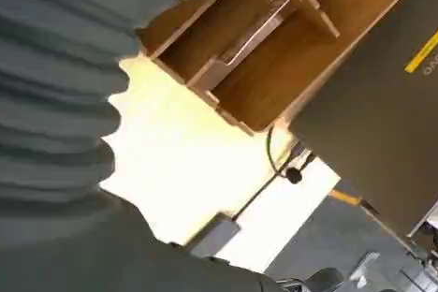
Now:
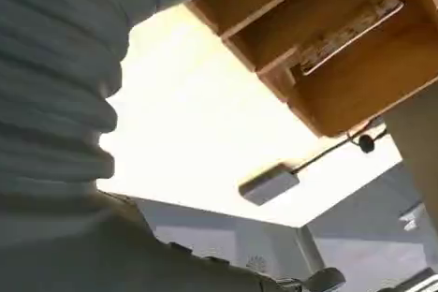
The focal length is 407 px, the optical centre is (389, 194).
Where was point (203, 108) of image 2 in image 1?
[135, 162]
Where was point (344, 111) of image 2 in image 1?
[265, 109]
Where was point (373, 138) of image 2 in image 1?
[299, 169]
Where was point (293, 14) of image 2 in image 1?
[205, 35]
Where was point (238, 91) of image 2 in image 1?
[165, 141]
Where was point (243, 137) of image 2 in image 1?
[178, 188]
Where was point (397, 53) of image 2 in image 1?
[296, 55]
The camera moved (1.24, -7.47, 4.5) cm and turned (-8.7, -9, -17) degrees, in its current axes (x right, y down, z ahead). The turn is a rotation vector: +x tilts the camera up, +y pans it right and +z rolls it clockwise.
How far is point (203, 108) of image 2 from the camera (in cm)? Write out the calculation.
In image 1: (135, 162)
Lens distortion: small
With the camera's turn undone = (135, 162) rotated by (8.7, 9, 17) degrees = (236, 43)
Disparity in y = 43 − 108 = -65 px
Pixels from centre = 43 − 194 = -151 px
Depth = (focal length × move down − pixels from centre × move ahead) ÷ disparity = (407 × (-7.47) − (-151) × 4.5) ÷ (-65) = (-3040.29 − (-679.5)) ÷ (-65) = -2360.79 ÷ (-65) = 36.3 cm
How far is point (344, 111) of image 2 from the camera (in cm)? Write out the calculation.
In image 1: (265, 109)
Lens distortion: small
With the camera's turn undone = (265, 109) rotated by (8.7, 9, 17) degrees = (367, 22)
Disparity in y = 22 − 111 = -89 px
Pixels from centre = 22 − 194 = -172 px
Depth = (focal length × move down − pixels from centre × move ahead) ÷ disparity = (407 × (-7.47) − (-172) × 4.5) ÷ (-89) = (-3040.29 − (-774)) ÷ (-89) = -2266.29 ÷ (-89) = 25.5 cm
